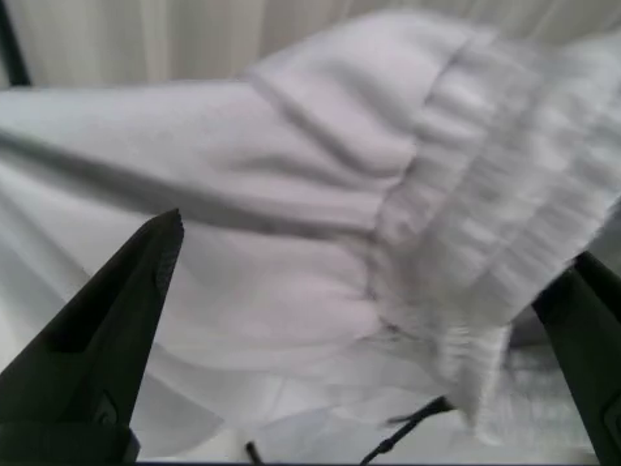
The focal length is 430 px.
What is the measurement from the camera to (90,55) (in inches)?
42.92

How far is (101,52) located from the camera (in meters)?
1.086

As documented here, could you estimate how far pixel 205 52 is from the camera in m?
1.149

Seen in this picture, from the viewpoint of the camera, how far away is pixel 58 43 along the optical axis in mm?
1058

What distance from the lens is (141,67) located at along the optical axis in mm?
1152

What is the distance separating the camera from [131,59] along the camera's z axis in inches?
44.29

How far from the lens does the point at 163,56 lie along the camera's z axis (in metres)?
1.116

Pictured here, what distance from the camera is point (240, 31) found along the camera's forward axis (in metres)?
1.105

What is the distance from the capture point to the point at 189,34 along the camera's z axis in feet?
3.564
